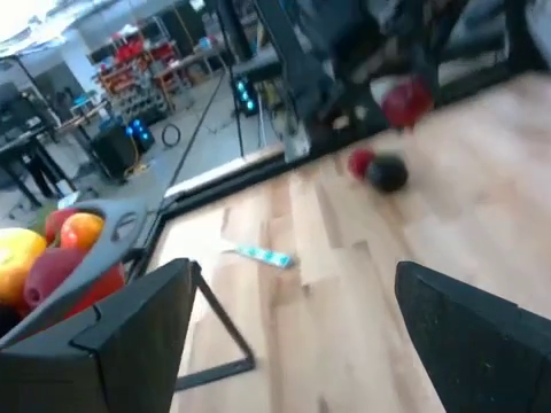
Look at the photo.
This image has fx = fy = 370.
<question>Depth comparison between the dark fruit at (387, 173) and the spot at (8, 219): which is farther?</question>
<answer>The spot at (8, 219) is farther.</answer>
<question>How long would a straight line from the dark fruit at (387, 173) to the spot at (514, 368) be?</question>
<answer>About 0.46 m apart.</answer>
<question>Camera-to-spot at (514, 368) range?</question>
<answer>Maybe 0.06 m.</answer>
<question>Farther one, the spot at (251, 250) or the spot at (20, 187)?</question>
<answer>The spot at (20, 187), I'd say.</answer>
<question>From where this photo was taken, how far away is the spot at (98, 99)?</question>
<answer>4.39 m, roughly.</answer>
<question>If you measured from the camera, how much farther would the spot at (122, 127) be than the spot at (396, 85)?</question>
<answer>That's about 3.95 m.</answer>
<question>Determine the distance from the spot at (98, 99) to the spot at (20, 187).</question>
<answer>Approximately 1.36 m.</answer>
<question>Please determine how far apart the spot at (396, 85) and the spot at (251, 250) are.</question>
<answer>About 0.29 m, straight-line.</answer>
